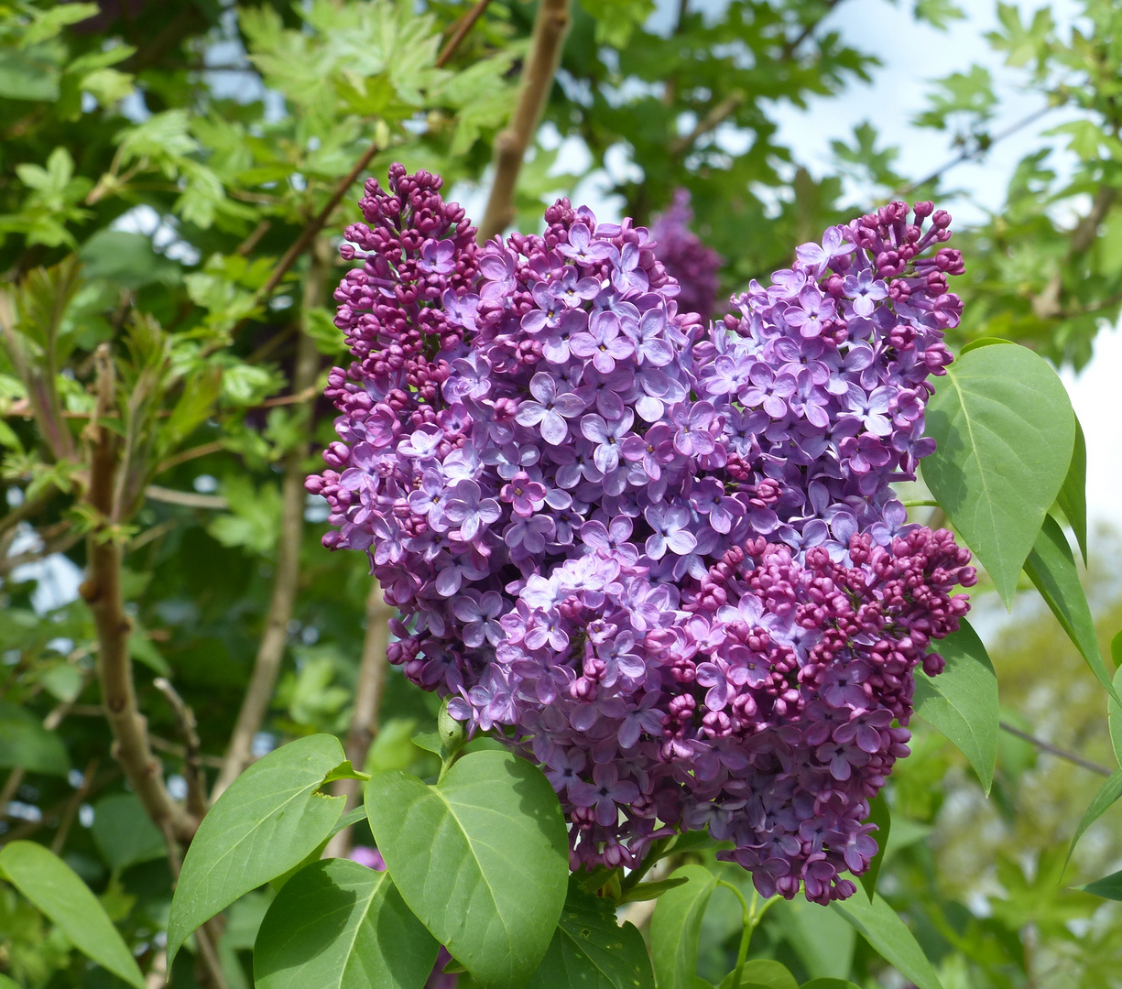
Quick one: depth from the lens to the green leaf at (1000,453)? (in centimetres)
About 34.0 cm.

